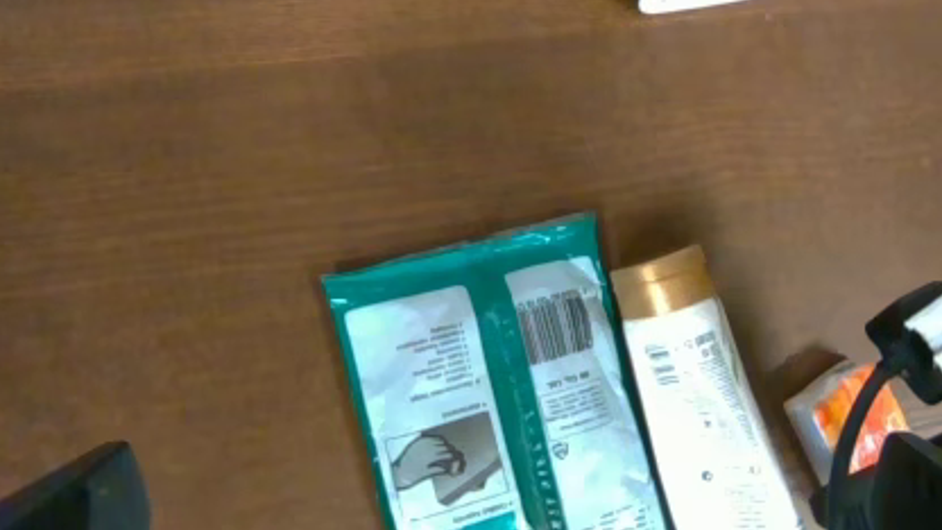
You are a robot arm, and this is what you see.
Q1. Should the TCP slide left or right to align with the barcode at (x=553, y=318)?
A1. right

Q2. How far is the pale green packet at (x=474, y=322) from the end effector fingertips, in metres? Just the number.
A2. 0.270

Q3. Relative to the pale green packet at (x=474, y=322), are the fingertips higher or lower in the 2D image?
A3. lower

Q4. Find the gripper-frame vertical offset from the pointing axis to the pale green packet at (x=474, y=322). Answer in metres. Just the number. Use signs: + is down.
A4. 0.134

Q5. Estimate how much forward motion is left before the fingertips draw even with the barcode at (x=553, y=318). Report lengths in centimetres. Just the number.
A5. 24.2

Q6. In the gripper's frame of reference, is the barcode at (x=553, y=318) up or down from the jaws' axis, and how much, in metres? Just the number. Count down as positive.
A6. 0.137

